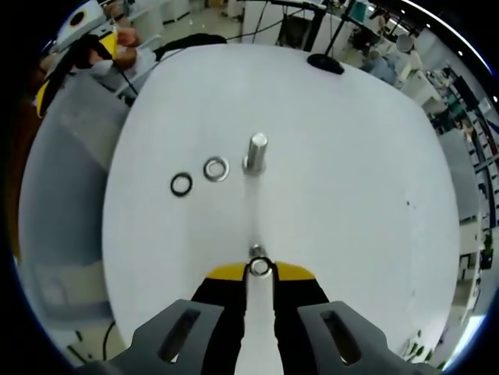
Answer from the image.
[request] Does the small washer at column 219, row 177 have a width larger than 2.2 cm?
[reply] yes
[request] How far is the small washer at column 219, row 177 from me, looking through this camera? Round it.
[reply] Roughly 22 cm from the viewpoint.
